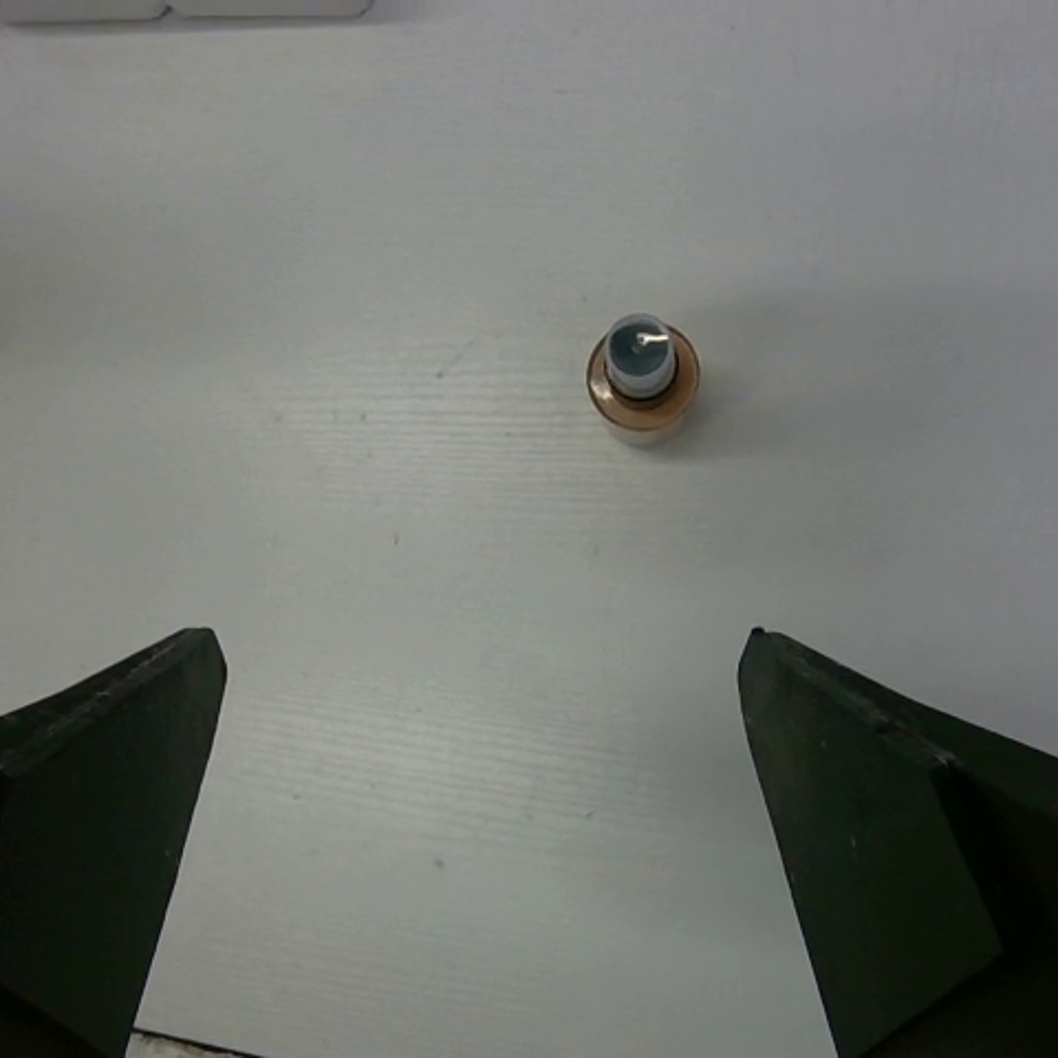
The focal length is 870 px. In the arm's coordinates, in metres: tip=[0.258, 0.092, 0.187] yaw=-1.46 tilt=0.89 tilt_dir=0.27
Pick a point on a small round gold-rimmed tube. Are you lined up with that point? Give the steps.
Small round gold-rimmed tube: at (644, 375)
Going straight down, the gripper lands at: (580, 588)
Gap right in the image ≈ 0.027 m
Gap up in the image ≈ 0.064 m
Image right, in the arm's axes = (cos(yaw), sin(yaw)) = (cos(-1.46), sin(-1.46)) = (0.111, -0.994)
Image up, in the arm's axes = (-sin(yaw), cos(yaw)) = (0.994, 0.111)
Move = gap right · image right + gap up · image up = 0.027 · (0.111, -0.994) + 0.064 · (0.994, 0.111) = (0.067, -0.020) m
Goal = tip + move = (0.258, 0.092) + (0.067, -0.020) = (0.325, 0.072) m
Length of the move = √(0.067² + (-0.020)²) = 0.070 m
Lined up (within 0.02 m)? 0.070 ≥ 0.02, so no
